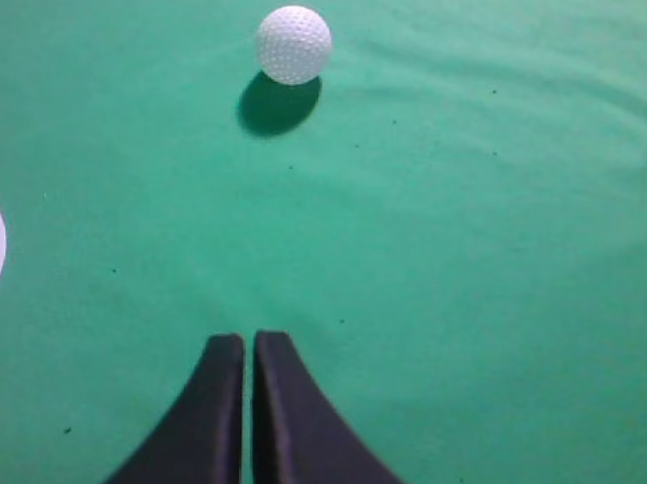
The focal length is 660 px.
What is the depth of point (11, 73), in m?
0.39
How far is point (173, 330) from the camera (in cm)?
28.0
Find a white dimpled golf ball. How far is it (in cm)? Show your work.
Location: (294, 38)
Endpoints: (288, 6), (301, 84)
Span in pixels = √((301 − 288)² + (84 − 6)²) = 79 px
Physical span ≈ 3.9 cm
Distance from the camera = focal length × physical span / span in pixels = 660 × 3.9 / 79 = 32.6 cm
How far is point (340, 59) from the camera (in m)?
0.36
